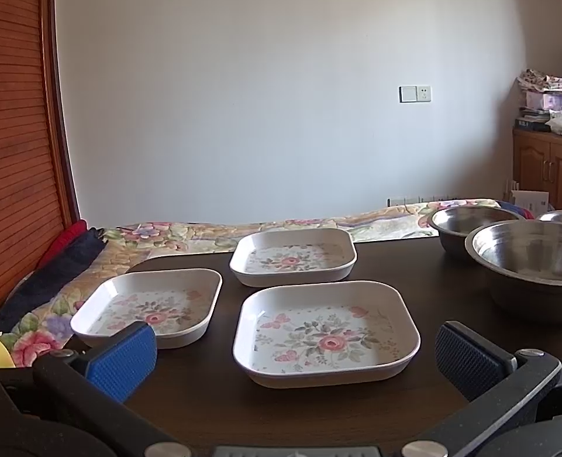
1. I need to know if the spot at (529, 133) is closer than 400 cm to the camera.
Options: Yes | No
Yes
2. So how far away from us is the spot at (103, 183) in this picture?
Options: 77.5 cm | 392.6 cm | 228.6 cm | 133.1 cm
228.6 cm
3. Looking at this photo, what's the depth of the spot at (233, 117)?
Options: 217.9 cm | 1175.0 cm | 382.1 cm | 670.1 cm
217.9 cm
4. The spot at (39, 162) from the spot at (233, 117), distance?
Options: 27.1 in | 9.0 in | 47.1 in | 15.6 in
47.1 in
